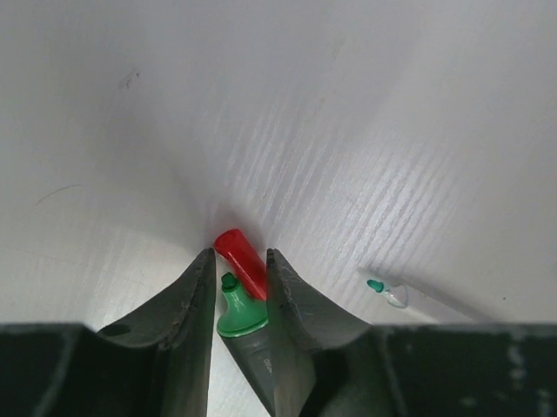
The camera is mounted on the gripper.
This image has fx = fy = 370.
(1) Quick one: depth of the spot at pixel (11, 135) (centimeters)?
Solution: Approximately 11.0 centimeters
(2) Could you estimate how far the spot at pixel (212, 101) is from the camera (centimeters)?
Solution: Approximately 12.1 centimeters
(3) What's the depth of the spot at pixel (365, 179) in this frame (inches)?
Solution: Approximately 5.9 inches
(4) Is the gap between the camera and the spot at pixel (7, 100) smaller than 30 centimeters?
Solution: Yes
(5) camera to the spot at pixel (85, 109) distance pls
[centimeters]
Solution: Approximately 11.2 centimeters
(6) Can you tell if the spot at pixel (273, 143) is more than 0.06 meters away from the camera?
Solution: Yes
